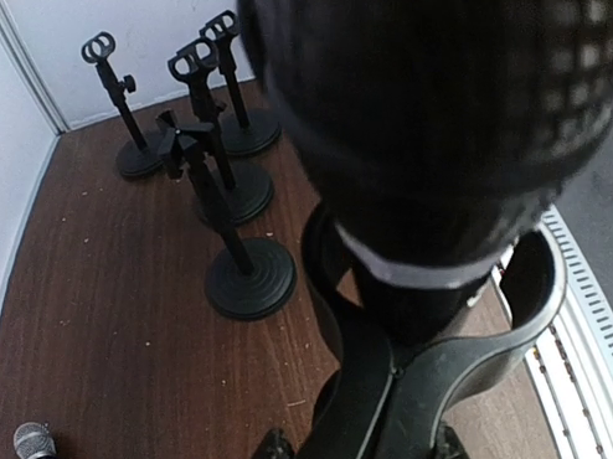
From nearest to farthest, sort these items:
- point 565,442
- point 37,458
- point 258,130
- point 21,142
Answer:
point 565,442 < point 37,458 < point 258,130 < point 21,142

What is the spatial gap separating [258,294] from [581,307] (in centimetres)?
37.1

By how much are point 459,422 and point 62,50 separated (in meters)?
0.93

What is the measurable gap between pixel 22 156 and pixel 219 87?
0.42 m

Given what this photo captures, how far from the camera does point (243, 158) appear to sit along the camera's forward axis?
634 millimetres

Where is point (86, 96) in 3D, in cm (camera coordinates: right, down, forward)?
(-49.3, -29.1, 81.3)

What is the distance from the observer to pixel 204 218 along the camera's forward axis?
1.864ft

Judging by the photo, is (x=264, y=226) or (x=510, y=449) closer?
(x=510, y=449)

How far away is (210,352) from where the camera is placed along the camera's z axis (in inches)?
17.70

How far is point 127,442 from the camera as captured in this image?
397 mm

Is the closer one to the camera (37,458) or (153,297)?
(37,458)

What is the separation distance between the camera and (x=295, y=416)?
0.39m

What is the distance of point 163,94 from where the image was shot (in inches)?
32.11

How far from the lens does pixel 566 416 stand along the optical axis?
0.33 m

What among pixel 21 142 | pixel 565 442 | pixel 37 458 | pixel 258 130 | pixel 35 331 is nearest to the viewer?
pixel 565 442

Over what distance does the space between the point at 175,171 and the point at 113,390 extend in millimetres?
289

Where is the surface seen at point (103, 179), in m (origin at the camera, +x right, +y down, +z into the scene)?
(-0.355, -0.087, 0.672)

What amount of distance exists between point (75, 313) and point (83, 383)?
4.23 inches

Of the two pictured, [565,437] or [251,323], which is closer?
[565,437]

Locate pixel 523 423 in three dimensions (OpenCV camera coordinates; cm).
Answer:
(20.8, 19.3, 34.1)

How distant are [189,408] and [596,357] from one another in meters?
0.44

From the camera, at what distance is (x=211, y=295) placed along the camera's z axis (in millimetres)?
480

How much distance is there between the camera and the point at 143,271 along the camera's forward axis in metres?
0.54
